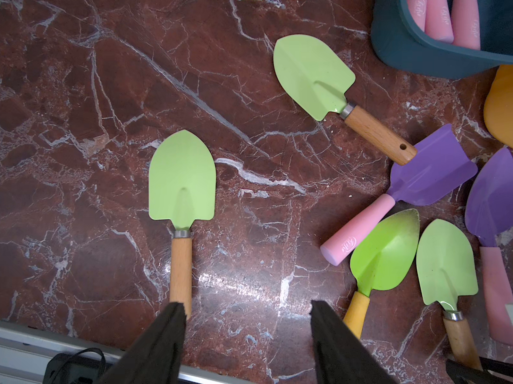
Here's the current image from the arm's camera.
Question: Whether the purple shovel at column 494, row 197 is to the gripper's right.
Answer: yep

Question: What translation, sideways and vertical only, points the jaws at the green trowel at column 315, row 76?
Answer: 0.08m right / 0.09m up

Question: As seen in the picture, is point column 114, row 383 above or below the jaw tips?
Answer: below

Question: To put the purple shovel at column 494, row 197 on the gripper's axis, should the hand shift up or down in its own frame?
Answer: down

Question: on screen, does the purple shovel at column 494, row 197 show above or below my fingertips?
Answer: above

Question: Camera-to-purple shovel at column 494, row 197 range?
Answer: 0.27m

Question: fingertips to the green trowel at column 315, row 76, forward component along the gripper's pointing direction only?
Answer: 0.22m

